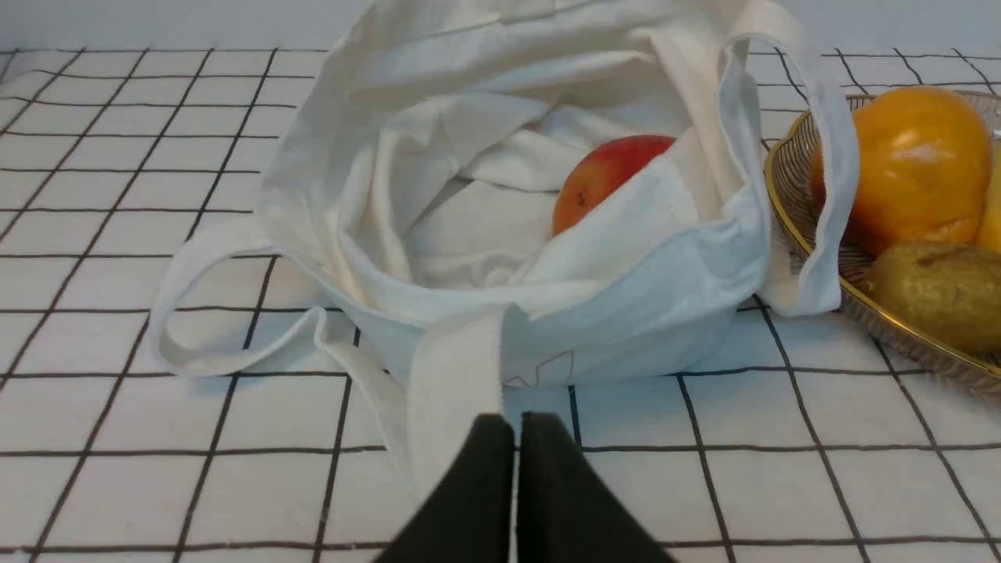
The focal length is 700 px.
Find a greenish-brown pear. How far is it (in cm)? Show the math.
Pixel: (939, 293)
Endpoints: (932, 242), (932, 338)
Size in pixels = 338 - 242 = 96 px
Actual size ≈ 4.3 cm
Distance from the camera = focal length × actual size / size in pixels = 700 × 4.3 / 96 = 31.4 cm
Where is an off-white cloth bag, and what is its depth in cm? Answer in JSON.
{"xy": [500, 211], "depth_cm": 36.6}
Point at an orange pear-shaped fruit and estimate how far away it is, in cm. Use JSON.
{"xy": [911, 169], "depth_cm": 32.5}
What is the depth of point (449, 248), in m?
0.347
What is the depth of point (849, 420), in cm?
28.6
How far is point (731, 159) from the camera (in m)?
0.237
